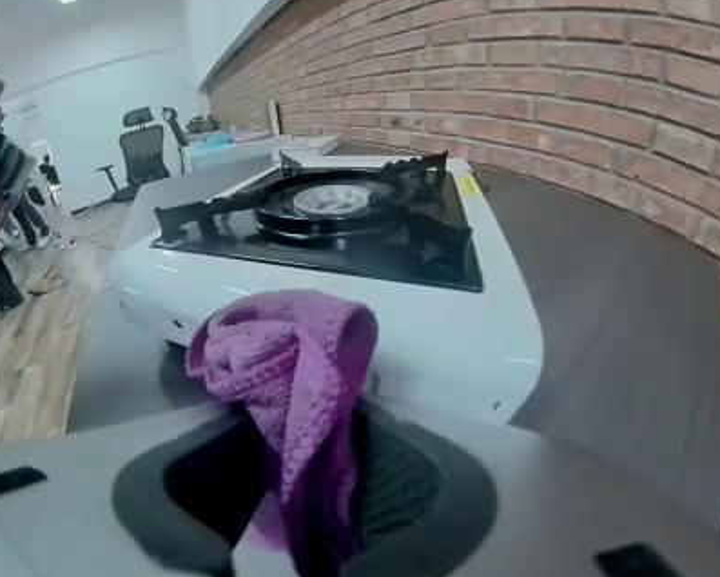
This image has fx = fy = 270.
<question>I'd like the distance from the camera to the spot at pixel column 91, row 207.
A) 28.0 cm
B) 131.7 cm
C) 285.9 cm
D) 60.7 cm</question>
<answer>C) 285.9 cm</answer>
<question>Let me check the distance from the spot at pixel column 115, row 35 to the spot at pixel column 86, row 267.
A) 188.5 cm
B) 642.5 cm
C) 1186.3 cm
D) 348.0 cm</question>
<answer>D) 348.0 cm</answer>
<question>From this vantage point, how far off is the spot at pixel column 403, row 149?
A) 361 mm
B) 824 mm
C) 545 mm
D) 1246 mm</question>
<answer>B) 824 mm</answer>
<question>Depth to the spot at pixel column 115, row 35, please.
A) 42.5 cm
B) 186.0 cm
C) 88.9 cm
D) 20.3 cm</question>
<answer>B) 186.0 cm</answer>
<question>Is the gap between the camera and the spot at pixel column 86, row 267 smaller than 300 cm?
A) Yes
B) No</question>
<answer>A) Yes</answer>
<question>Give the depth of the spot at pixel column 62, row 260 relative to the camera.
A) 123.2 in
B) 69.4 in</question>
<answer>B) 69.4 in</answer>
